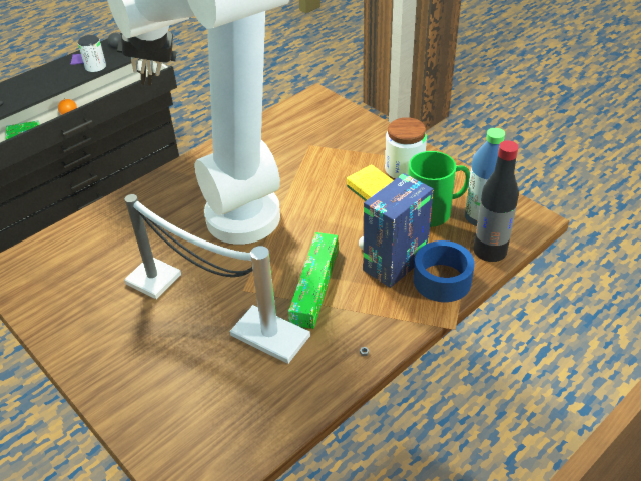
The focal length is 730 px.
Input: distance from camera to pixel <528, 180>?
1. 18.8 ft
2. 9.4 ft
Output: 2
Input: distance from camera to the jar near <403, 144>?
1. 1.2 ft
2. 0.6 ft
3. 4.6 ft
4. 2.3 ft
Output: 3
Input: distance from camera to the box near <313, 281>?
1. 7.3 ft
2. 13.1 ft
3. 4.0 ft
Output: 3
Input: distance from camera to pixel <447, 293>?
1. 12.3 ft
2. 7.0 ft
3. 4.0 ft
Output: 3
Input: distance from camera to the bottle near <498, 206>?
1. 16.7 ft
2. 1.9 ft
3. 8.1 ft
4. 4.0 ft
Output: 4
